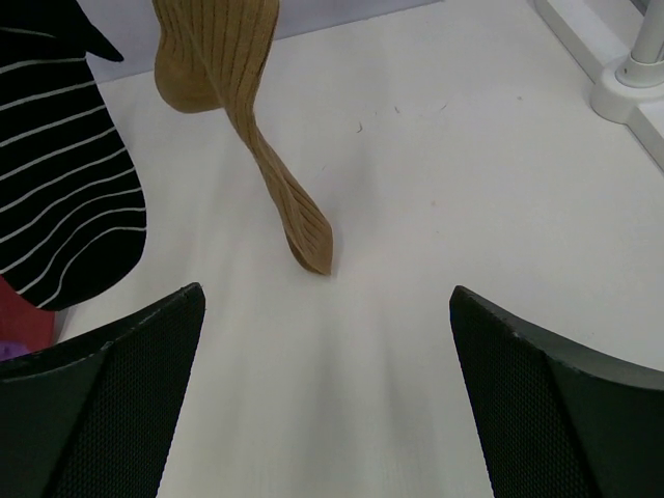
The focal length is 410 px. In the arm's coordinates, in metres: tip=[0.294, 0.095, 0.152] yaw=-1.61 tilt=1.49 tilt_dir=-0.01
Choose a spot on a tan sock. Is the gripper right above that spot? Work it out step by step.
Tan sock: at (215, 44)
Spot straight below the gripper: (382, 396)
Gap right in the picture ≈ -0.037 m
Gap up in the picture ≈ 0.100 m
Picture right, in the arm's axes = (cos(yaw), sin(yaw)) = (cos(-1.61), sin(-1.61)) = (-0.039, -0.999)
Picture up, in the arm's axes = (-sin(yaw), cos(yaw)) = (0.999, -0.039)
Move = gap right × picture right + gap up × picture up = -0.037 × (-0.039, -0.999) + 0.100 × (0.999, -0.039) = (0.101, 0.033) m
Goal = tip + move = (0.294, 0.095) + (0.101, 0.033) = (0.395, 0.128) m
Length of the move = √(0.101² + 0.033²) = 0.106 m
Lined up (within 0.02 m)? 0.106 ≥ 0.02, so no
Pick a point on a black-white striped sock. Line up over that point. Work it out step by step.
Black-white striped sock: at (73, 204)
Spot straight below the gripper: (382, 396)
Gap right in the picture ≈ -0.116 m
Gap up in the picture ≈ 0.050 m
Picture right, in the arm's axes = (cos(yaw), sin(yaw)) = (cos(-1.61), sin(-1.61)) = (-0.039, -0.999)
Picture up, in the arm's axes = (-sin(yaw), cos(yaw)) = (0.999, -0.039)
Move = gap right × picture right + gap up × picture up = -0.116 × (-0.039, -0.999) + 0.050 × (0.999, -0.039) = (0.054, 0.114) m
Goal = tip + move = (0.294, 0.095) + (0.054, 0.114) = (0.348, 0.209) m
Length of the move = √(0.054² + 0.114²) = 0.126 m
Lined up already (within 0.02 m)? 0.126 ≥ 0.02, so no
